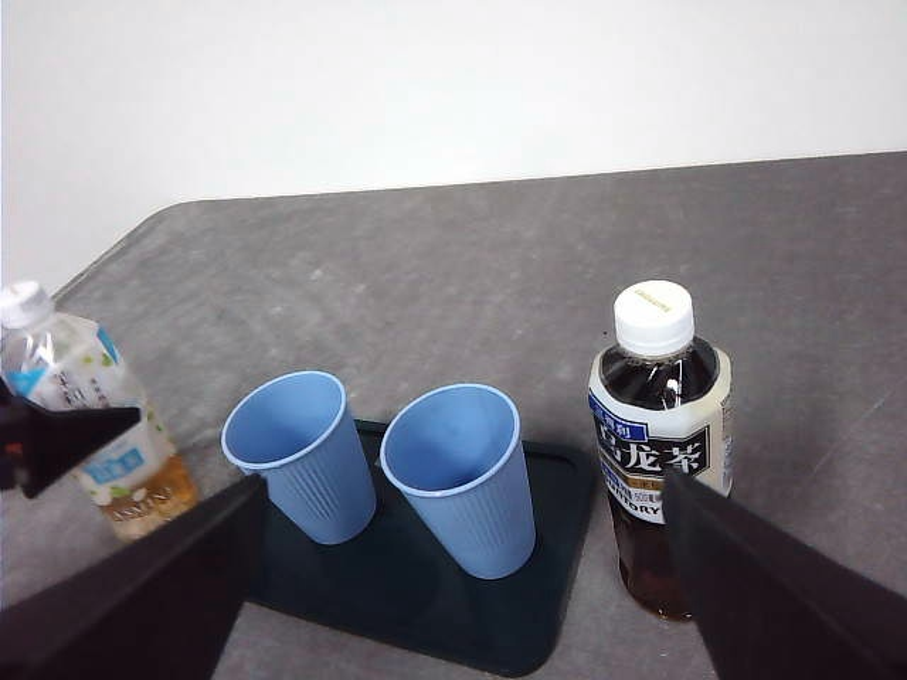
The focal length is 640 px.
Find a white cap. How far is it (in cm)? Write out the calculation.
Pixel: (654, 312)
Opposite edges: (615, 318), (692, 318)
Span in the image = 692 - 615 = 77 px
Real span ~ 2.9 cm
Distance from the camera = focal length * real span / span in the image = 640 * 2.9 / 77 = 24.1 cm
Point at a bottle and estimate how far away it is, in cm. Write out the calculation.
Pixel: (659, 388)
Opposite edges: (600, 450), (731, 448)
Span in the image = sqrt((731 - 600)**2 + (450 - 448)**2) = 131 px
Real span ~ 5.5 cm
Distance from the camera = focal length * real span / span in the image = 640 * 5.5 / 131 = 26.9 cm
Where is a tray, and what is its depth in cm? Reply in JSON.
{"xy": [389, 587], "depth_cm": 41.8}
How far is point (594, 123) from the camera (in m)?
0.728
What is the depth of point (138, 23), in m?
0.820
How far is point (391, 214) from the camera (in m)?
0.814
